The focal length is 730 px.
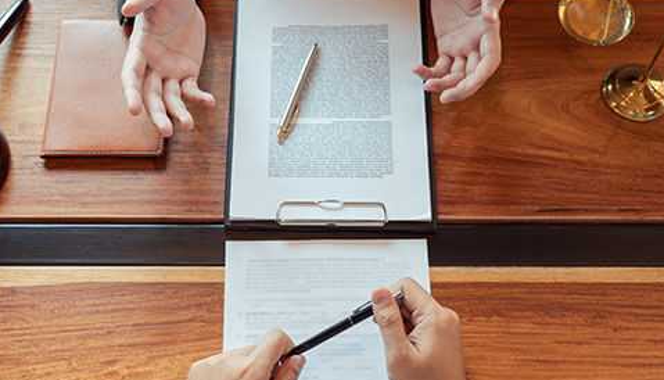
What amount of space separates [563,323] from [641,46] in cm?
41

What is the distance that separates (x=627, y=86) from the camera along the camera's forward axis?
0.98 metres

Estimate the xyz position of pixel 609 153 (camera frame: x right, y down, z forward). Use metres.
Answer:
(0.35, -0.05, 0.95)

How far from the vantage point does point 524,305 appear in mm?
860

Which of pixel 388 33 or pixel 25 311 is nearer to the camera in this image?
pixel 25 311

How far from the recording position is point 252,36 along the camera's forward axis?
997 mm

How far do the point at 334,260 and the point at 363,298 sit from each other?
6 cm

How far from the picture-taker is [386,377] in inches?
32.0

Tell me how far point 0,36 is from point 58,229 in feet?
0.94

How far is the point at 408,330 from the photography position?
816mm

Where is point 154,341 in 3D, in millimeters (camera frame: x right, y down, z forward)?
(-202, 173, 826)

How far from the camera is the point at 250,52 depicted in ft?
3.23

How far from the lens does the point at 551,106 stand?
975 mm

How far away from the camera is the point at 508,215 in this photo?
0.90 meters

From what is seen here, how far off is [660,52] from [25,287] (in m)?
0.83

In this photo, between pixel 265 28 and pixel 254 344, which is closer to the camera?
pixel 254 344

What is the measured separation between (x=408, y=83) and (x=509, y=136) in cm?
15

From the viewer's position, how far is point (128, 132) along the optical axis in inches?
36.0

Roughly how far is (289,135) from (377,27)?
0.69 ft

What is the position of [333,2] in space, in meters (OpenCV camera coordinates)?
(0.00, -0.26, 1.03)

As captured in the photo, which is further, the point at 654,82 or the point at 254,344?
the point at 654,82
